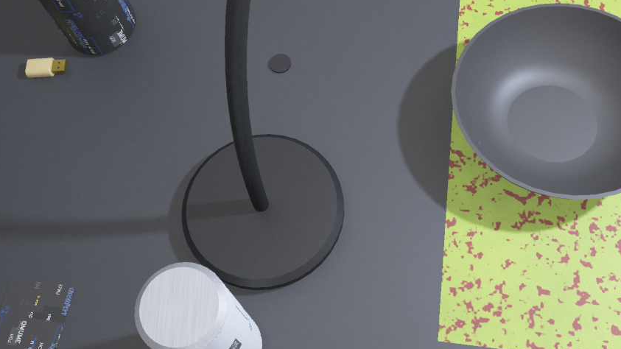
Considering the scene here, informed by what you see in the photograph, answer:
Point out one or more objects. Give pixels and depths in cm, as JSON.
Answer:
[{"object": "bowl", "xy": [552, 100], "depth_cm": 54.8}, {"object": "can", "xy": [194, 316], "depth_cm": 37.0}, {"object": "coin", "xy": [280, 63], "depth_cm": 58.8}, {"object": "plug", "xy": [45, 67], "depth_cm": 59.9}]

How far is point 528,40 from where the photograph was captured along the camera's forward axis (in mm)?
550

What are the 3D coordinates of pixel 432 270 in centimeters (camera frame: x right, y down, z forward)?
(9.1, 7.2, 50.5)

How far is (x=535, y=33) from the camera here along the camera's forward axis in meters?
0.547

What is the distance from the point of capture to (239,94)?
0.383m

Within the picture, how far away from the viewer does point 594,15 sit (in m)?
0.530

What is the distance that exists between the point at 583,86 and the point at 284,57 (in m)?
0.251

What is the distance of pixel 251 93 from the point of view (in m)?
0.581

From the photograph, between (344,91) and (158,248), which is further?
(344,91)

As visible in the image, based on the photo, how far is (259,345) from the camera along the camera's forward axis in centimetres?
47.9

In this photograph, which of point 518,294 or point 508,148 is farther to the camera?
point 508,148

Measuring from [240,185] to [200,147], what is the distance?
6.1 cm

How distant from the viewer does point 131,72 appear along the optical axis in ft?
1.971

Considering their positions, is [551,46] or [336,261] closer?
[336,261]

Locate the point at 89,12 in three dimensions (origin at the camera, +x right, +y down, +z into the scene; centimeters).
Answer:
(-18.3, -13.4, 55.6)

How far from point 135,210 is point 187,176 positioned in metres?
0.050

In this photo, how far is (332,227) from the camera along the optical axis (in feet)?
1.662

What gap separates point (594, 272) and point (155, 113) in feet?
1.227
